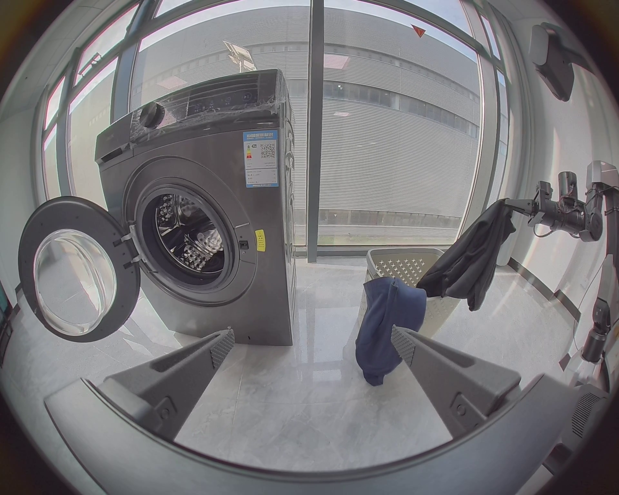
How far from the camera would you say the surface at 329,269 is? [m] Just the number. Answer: 1.108
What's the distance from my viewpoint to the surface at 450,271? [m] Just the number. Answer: 0.372
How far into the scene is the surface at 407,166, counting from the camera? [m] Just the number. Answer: 1.032
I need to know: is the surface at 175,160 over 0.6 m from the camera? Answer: no
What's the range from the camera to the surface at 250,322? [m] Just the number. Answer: 0.524
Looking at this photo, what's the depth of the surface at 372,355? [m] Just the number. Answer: 0.431
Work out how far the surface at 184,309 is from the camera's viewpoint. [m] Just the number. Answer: 0.505
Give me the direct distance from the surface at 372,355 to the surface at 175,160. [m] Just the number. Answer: 0.725
